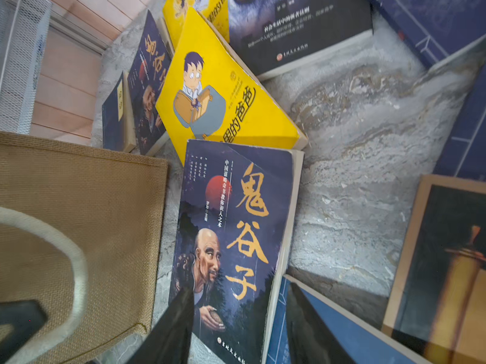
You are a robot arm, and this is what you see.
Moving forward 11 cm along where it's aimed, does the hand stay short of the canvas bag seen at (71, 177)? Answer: Yes
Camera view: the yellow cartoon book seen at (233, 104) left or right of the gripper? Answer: Left
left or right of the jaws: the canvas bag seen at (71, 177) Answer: Left
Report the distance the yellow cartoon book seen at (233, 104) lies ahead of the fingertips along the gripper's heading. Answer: ~18.3 cm
